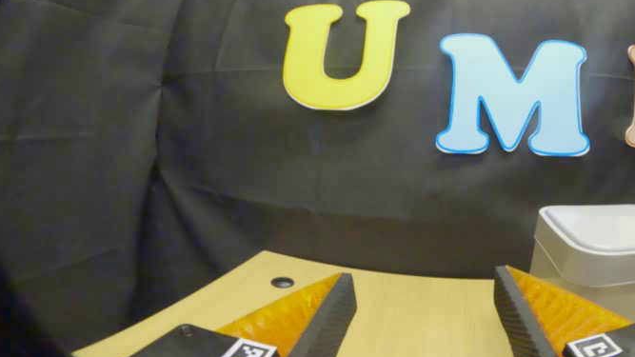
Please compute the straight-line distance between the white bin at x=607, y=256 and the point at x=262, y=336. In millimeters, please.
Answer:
325 millimeters
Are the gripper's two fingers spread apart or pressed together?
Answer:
The two fingers are spread apart.
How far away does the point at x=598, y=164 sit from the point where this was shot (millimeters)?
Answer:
524 millimeters
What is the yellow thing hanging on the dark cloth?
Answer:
It is a cut-out of the letter U.
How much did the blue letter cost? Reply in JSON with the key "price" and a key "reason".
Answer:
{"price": null, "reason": "The photo doesn't show what the blue letter cost, so I can't tell."}
